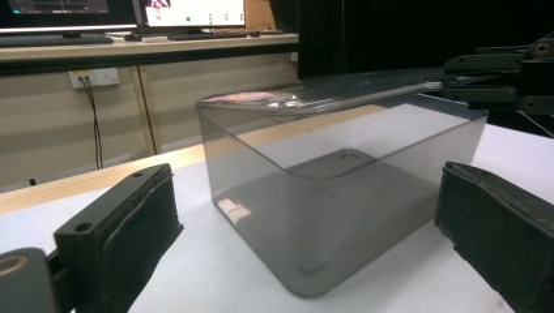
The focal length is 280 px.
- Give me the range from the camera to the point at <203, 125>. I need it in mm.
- 250 mm
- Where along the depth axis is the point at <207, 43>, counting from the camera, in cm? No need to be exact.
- 145 cm
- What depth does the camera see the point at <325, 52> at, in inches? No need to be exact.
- 56 in
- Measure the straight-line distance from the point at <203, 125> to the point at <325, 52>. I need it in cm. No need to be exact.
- 130 cm
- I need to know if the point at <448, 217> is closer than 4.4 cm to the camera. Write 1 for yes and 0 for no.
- 0
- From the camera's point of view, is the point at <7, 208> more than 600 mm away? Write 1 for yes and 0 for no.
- 0
